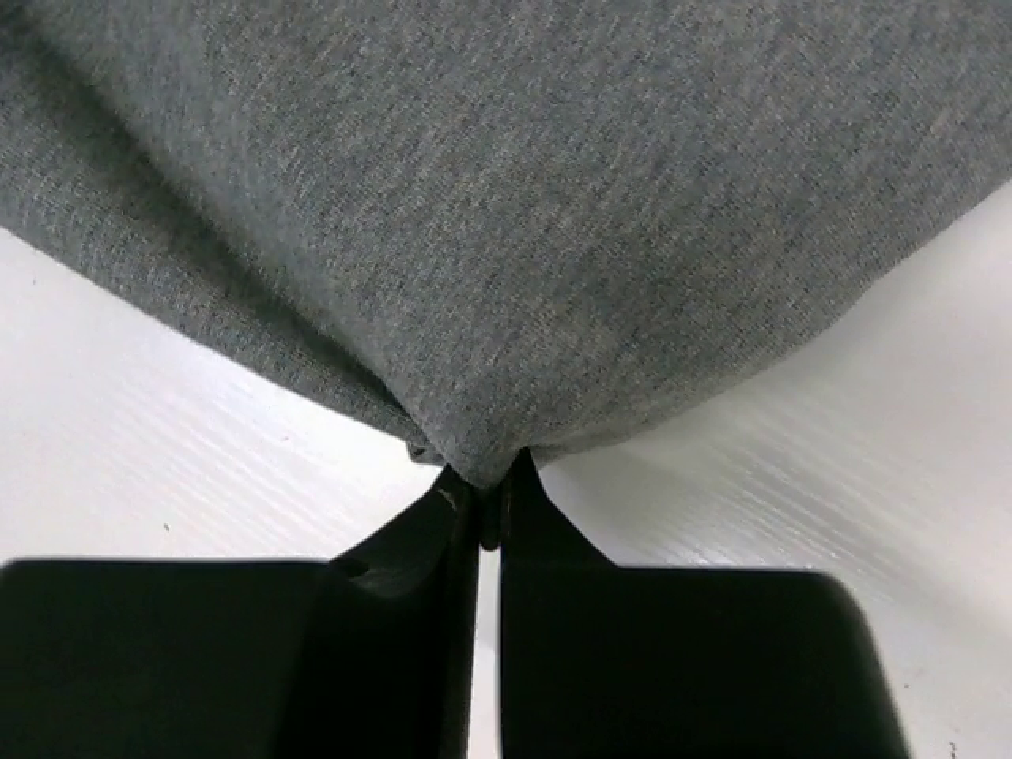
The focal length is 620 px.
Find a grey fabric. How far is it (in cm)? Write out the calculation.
Pixel: (497, 228)
Opposite edges: (32, 242), (924, 242)
Size in pixels = 924 − 32 = 892 px
Actual size ≈ 18.3 cm
Distance from the camera = focal length × actual size / size in pixels = 620 × 18.3 / 892 = 12.7 cm
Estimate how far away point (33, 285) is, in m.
0.178
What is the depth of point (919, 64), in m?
0.113
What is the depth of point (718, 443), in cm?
15.8
